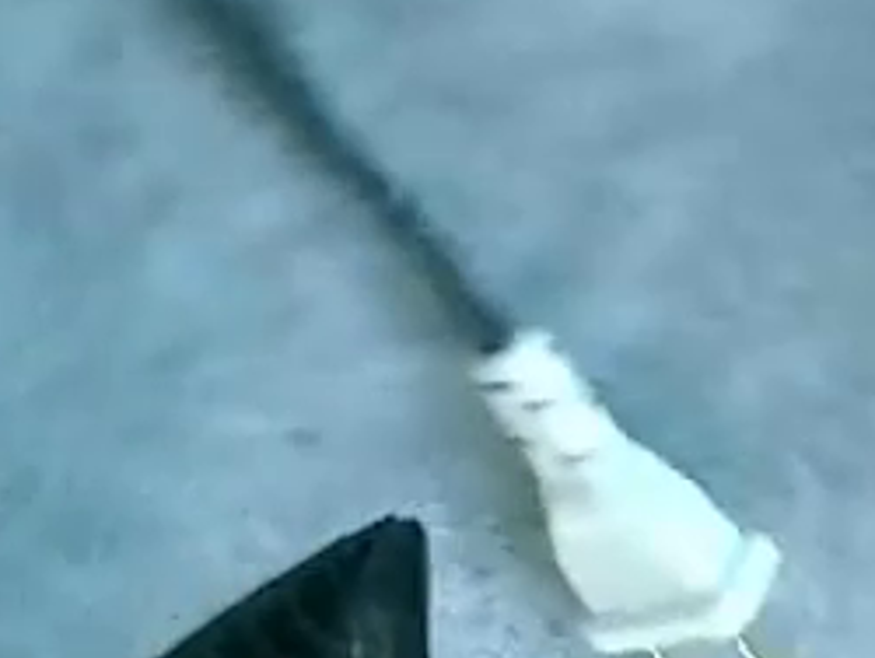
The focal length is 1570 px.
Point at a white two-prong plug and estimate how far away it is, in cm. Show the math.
Location: (628, 533)
Opposite edges: (575, 591), (681, 475)
Size in the image = sqrt((681 - 575)**2 + (591 - 475)**2) = 157 px
Real size ~ 2.0 cm
Depth = focal length * real size / size in the image = 1570 * 2.0 / 157 = 20.0 cm
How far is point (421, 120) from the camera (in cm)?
16.6
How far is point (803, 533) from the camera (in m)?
0.19
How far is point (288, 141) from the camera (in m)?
0.17
